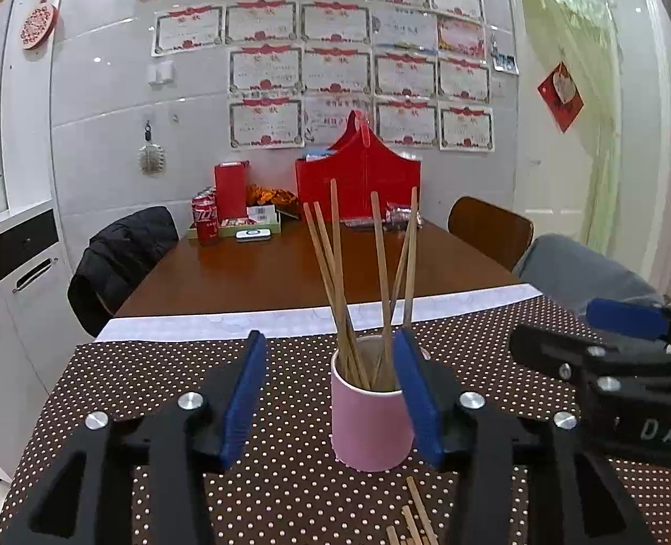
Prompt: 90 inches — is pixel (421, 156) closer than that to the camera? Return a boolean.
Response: true

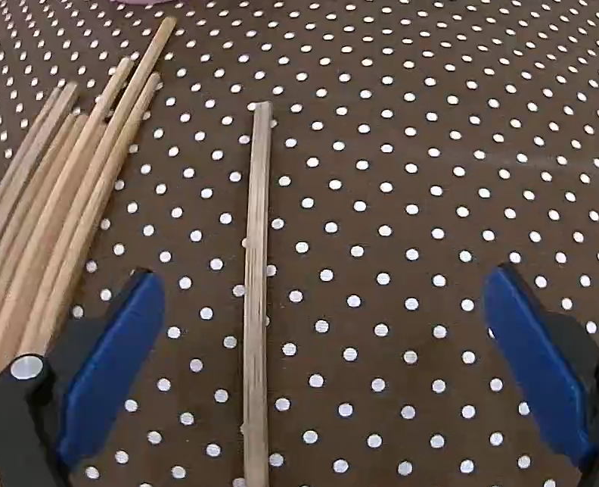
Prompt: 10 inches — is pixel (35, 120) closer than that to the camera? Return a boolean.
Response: true

